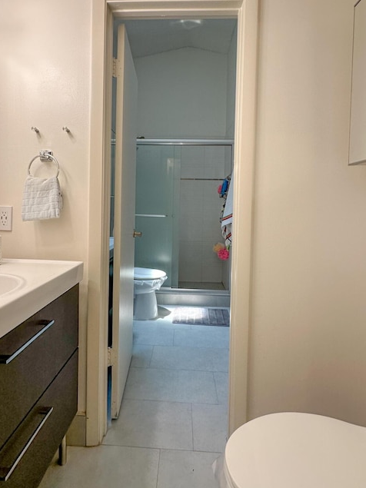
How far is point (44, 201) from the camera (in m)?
1.285
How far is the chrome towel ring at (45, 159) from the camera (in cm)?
133.6
